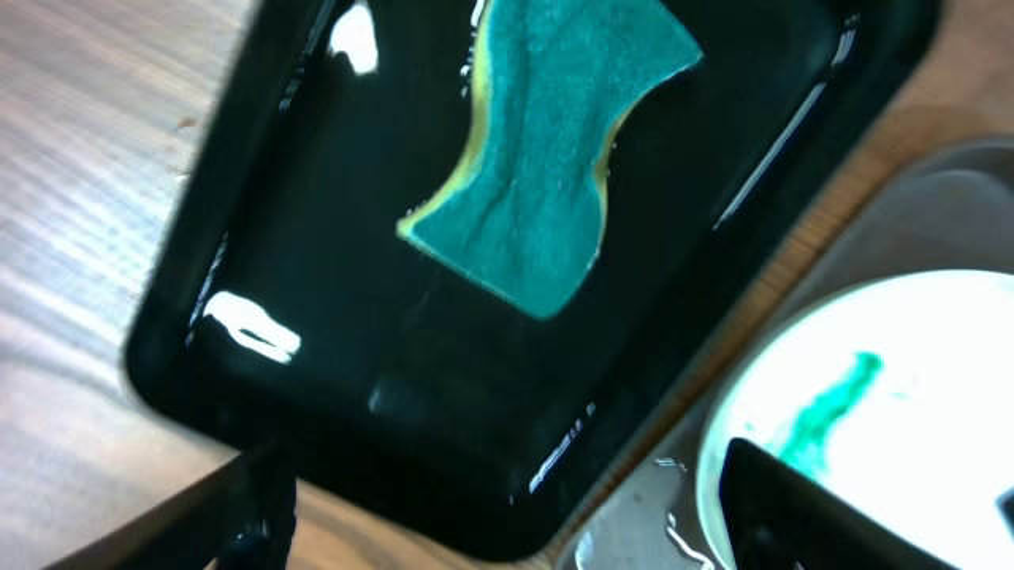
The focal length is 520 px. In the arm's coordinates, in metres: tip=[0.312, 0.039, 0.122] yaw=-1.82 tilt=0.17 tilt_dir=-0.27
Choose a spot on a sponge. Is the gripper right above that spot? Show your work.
Sponge: pixel (575, 56)
Going straight down, the gripper lands at: (505, 299)
Error right in the picture ≈ 0.022 m
Error up in the picture ≈ 0.083 m
Picture right, in the arm's axes = (cos(yaw), sin(yaw)) = (cos(-1.82), sin(-1.82)) = (-0.247, -0.969)
Picture up, in the arm's axes = (-sin(yaw), cos(yaw)) = (0.969, -0.247)
Move = error right × picture right + error up × picture up = 0.022 × (-0.247, -0.969) + 0.083 × (0.969, -0.247) = (0.075, -0.042) m
Goal = tip + move = (0.312, 0.039) + (0.075, -0.042) = (0.387, -0.003) m
Length of the move = √(0.075² + (-0.042)²) = 0.086 m
Lined up (within 0.02 m)? 0.086 ≥ 0.02, so no
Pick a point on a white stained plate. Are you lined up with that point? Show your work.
White stained plate: pixel (884, 369)
Going straight down, the gripper lands at: (505, 299)
Error right in the picture ≈ 0.175 m
Error up in the picture ≈ -0.043 m
Picture right, in the arm's axes = (cos(yaw), sin(yaw)) = (cos(-1.82), sin(-1.82)) = (-0.247, -0.969)
Picture up, in the arm's axes = (-sin(yaw), cos(yaw)) = (0.969, -0.247)
Move = error right × picture right + error up × picture up = 0.175 × (-0.247, -0.969) + (-0.043) × (0.969, -0.247) = (-0.085, -0.159) m
Goal = tip + move = (0.312, 0.039) + (-0.085, -0.159) = (0.227, -0.120) m
Length of the move = √((-0.085)² + (-0.159)²) = 0.180 m
Lined up (within 0.02 m)? 0.180 ≥ 0.02, so no
